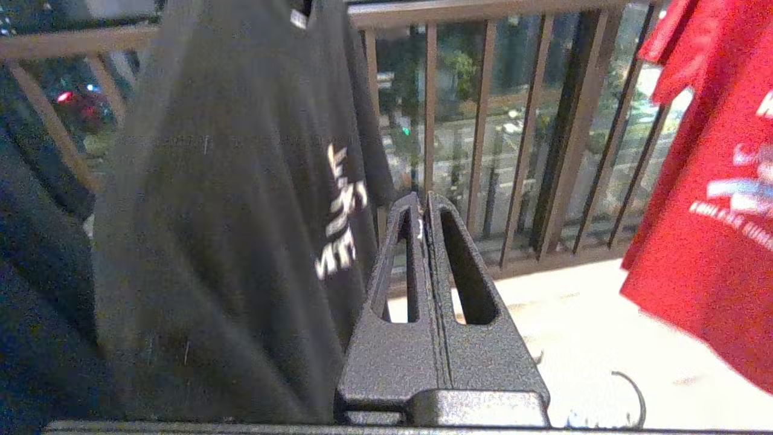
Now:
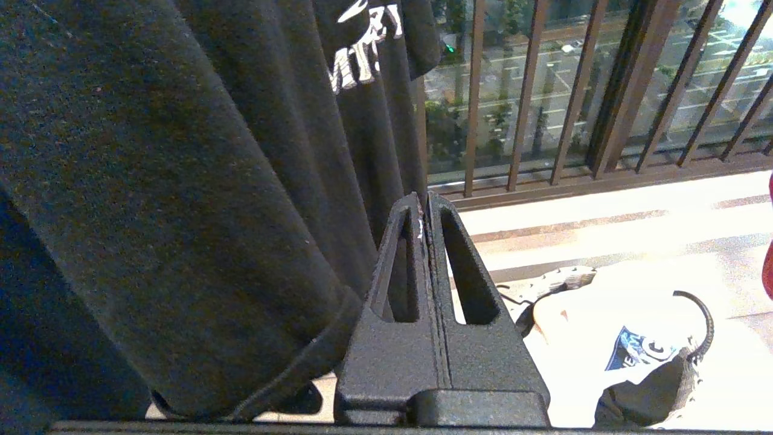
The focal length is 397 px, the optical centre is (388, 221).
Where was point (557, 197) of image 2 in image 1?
[507, 279]
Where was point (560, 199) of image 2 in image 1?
[509, 279]
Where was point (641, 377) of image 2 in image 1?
out of view
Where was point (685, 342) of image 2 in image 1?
[623, 420]
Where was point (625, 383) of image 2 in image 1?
out of view
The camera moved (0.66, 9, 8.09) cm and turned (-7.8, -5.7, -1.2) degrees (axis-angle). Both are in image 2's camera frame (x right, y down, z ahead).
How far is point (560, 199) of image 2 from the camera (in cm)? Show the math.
Same point in image 1: (509, 279)
Lens distortion: small
Without the rotation = (509, 279) rotated by (7.8, 5.7, 1.2) degrees = (551, 229)
Parallax in y = 229 - 199 = 30 px
Pixels from centre = 229 - 221 = 8 px
Depth = (focal length · move down - pixels from centre · move ahead) / parallax = (397 · 9 - 8 · 8.09) / 30 = (3573 - 64.72) / 30 = 3508.28 / 30 = 116.9 cm
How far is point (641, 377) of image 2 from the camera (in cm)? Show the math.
Same point in image 1: out of view, so can't triangulate
Depth ≈ 75.8 cm
